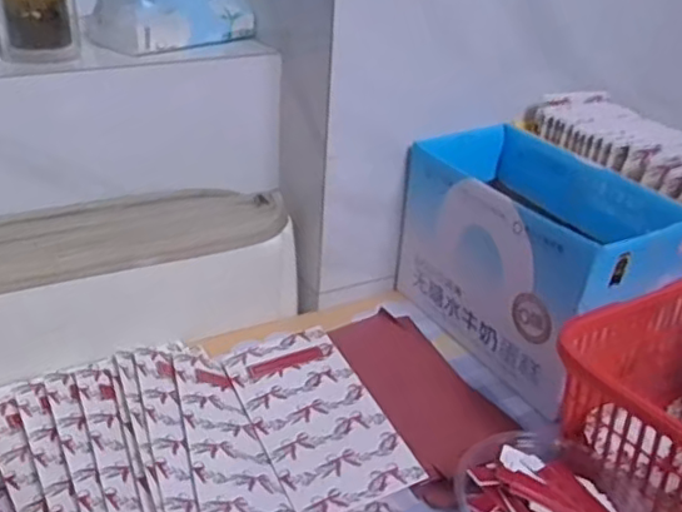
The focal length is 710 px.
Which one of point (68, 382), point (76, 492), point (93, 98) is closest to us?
point (76, 492)

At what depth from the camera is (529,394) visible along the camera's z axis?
588 mm

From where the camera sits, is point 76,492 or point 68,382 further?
point 68,382

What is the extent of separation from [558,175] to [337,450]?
0.332 metres

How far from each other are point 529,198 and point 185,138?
1.065 feet

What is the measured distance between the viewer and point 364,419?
496 mm

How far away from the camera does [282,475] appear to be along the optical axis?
1.509 ft

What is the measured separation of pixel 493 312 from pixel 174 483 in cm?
30.9

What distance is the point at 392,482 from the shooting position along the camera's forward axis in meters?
0.452

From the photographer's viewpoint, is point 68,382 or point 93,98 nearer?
point 68,382

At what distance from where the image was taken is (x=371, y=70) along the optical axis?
0.606 metres

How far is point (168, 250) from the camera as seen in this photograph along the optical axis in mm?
577

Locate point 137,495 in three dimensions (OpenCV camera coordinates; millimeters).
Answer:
(-124, 145, 416)

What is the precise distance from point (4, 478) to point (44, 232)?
0.205 meters

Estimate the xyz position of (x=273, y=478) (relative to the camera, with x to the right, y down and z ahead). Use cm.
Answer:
(-4.5, 14.6, 45.5)

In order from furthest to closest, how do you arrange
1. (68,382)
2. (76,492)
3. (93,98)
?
(93,98) → (68,382) → (76,492)

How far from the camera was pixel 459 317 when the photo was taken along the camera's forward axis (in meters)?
0.648

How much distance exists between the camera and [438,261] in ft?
2.156

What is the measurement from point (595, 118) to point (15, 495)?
1.871 feet

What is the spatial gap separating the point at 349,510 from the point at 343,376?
11.7cm

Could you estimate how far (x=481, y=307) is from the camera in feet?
2.030

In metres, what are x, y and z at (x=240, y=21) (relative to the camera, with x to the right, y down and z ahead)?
(-0.096, -0.219, 0.667)
